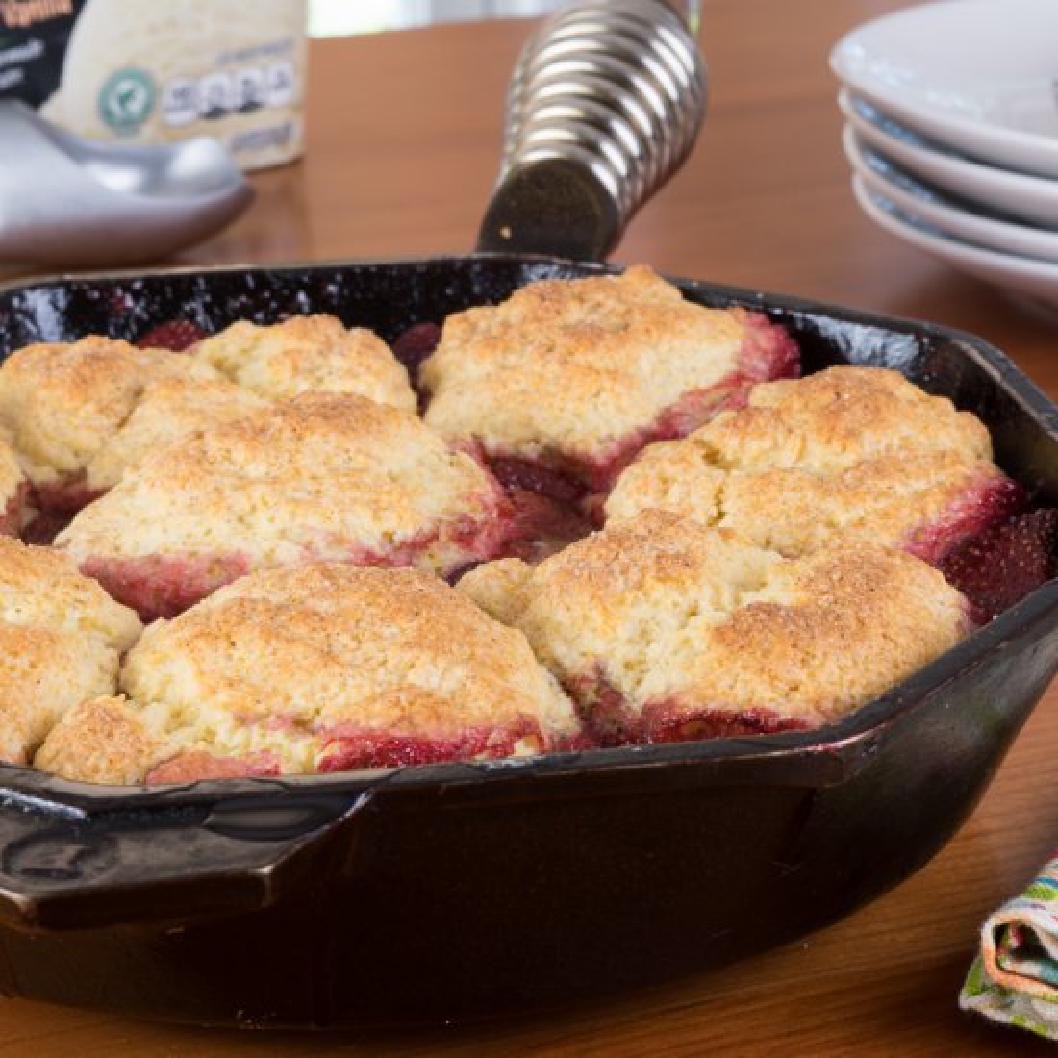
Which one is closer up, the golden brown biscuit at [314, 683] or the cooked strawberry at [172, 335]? golden brown biscuit
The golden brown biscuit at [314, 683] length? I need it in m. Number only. 0.084
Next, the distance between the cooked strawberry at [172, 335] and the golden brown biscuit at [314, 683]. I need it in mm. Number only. 196
